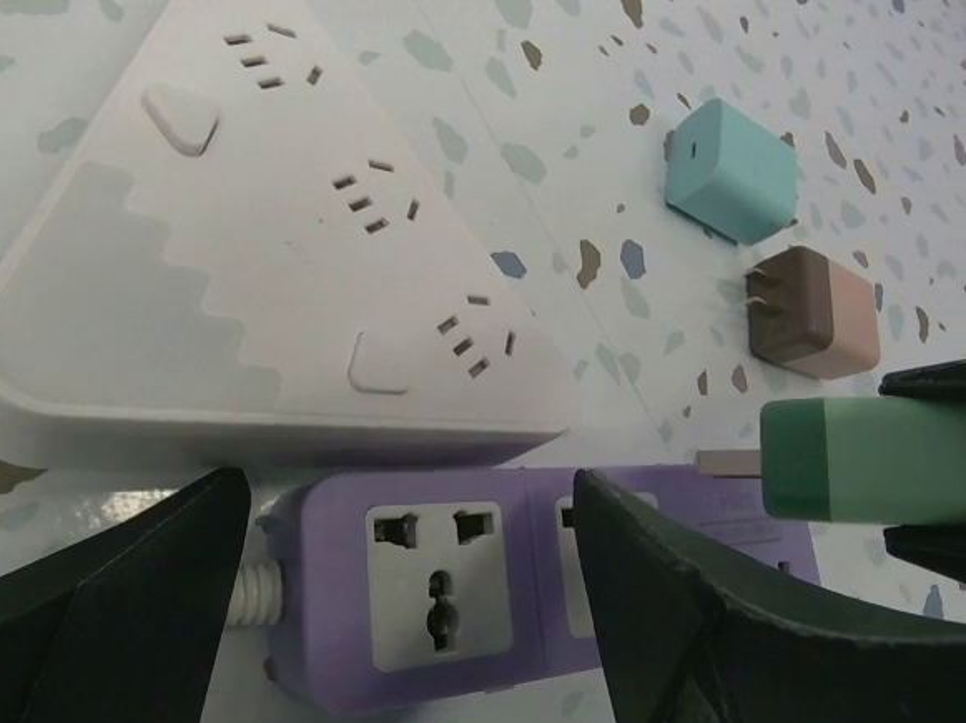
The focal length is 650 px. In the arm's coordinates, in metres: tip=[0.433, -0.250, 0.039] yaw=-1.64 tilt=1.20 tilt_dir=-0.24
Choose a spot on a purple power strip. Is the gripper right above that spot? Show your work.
Purple power strip: at (321, 639)
Spot straight below the gripper: (408, 484)
Error right in the picture ≈ -0.022 m
Error up in the picture ≈ -0.033 m
Picture right, in the arm's axes = (cos(yaw), sin(yaw)) = (cos(-1.64), sin(-1.64)) = (-0.069, -0.998)
Picture up, in the arm's axes = (-sin(yaw), cos(yaw)) = (0.998, -0.069)
Move = error right * picture right + error up * picture up = -0.022 * (-0.069, -0.998) + (-0.033) * (0.998, -0.069) = (-0.031, 0.024) m
Target = tip + move = (0.433, -0.250) + (-0.031, 0.024) = (0.402, -0.226) m
Distance to move = sqrt((-0.031)^2 + 0.024^2) = 0.039 m
Lined up (within 0.02 m)? 0.039 >= 0.02, so no
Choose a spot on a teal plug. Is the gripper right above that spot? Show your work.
Teal plug: at (730, 172)
Spot straight below the gripper: (408, 484)
Error right in the picture ≈ 0.124 m
Error up in the picture ≈ 0.122 m
Picture right, in the arm's axes = (cos(yaw), sin(yaw)) = (cos(-1.64), sin(-1.64)) = (-0.069, -0.998)
Picture up, in the arm's axes = (-sin(yaw), cos(yaw)) = (0.998, -0.069)
Move = error right * picture right + error up * picture up = 0.124 * (-0.069, -0.998) + 0.122 * (0.998, -0.069) = (0.113, -0.132) m
Target = tip + move = (0.433, -0.250) + (0.113, -0.132) = (0.546, -0.382) m
Distance to move = sqrt(0.113^2 + (-0.132)^2) = 0.174 m
Lined up (within 0.02 m)? 0.174 >= 0.02, so no
